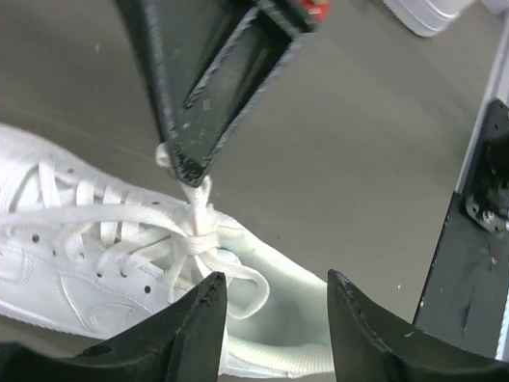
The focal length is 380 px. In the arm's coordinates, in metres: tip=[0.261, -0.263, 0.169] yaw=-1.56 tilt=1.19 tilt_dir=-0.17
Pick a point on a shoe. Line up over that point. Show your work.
Shoe: pixel (71, 250)
Going straight down, the gripper lands at: (192, 309)
Gap right in the image ≈ -0.079 m
Gap up in the image ≈ 0.017 m
Image right, in the arm's axes = (cos(yaw), sin(yaw)) = (cos(-1.56), sin(-1.56)) = (0.011, -1.000)
Image up, in the arm's axes = (-sin(yaw), cos(yaw)) = (1.000, 0.011)
Move = gap right × image right + gap up × image up = -0.079 × (0.011, -1.000) + 0.017 × (1.000, 0.011) = (0.016, 0.079) m
New position = tip + move = (0.261, -0.263) + (0.016, 0.079) = (0.277, -0.184) m
Length of the move = √(0.016² + 0.079²) = 0.081 m
Lined up to begin with (within 0.02 m)? 0.081 ≥ 0.02, so no
